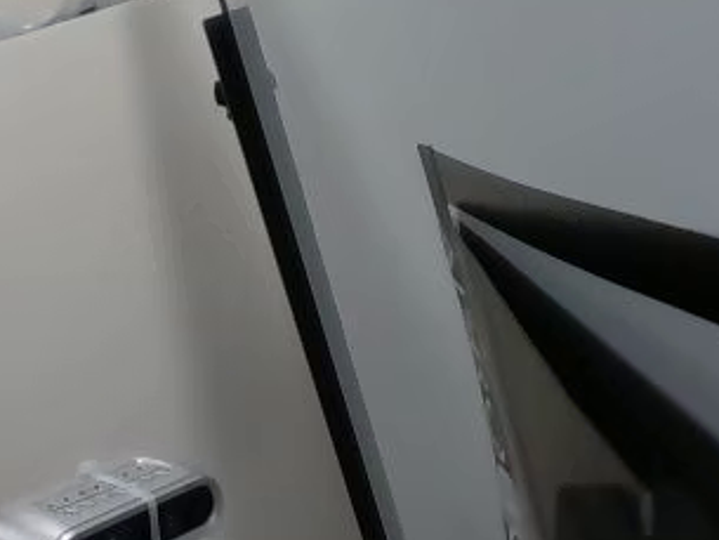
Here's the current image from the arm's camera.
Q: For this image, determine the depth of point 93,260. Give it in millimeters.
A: 1118
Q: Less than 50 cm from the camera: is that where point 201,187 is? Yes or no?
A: No.
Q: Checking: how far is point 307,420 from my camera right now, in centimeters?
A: 114.3
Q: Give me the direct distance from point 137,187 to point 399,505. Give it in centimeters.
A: 32.8
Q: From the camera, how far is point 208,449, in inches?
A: 45.0
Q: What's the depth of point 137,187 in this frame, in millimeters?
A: 1110
